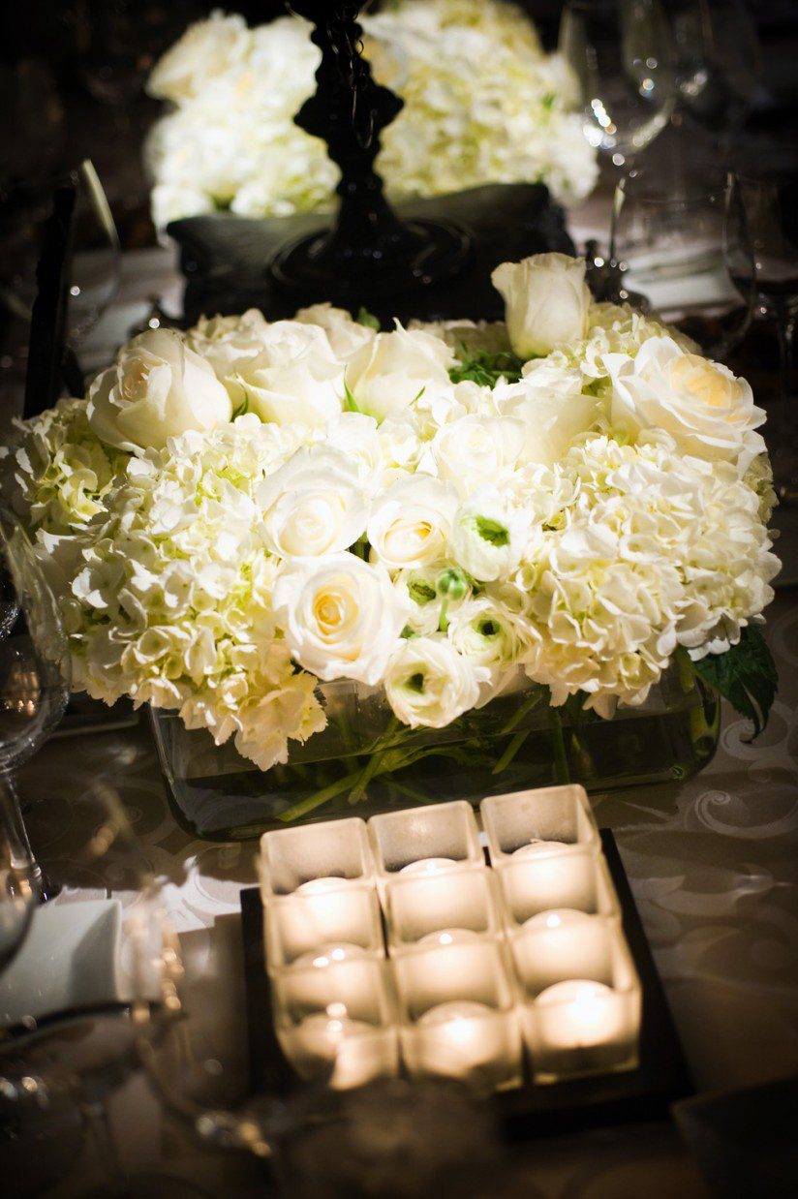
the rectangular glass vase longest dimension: 29.1 cm
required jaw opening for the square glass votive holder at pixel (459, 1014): 5.3 cm
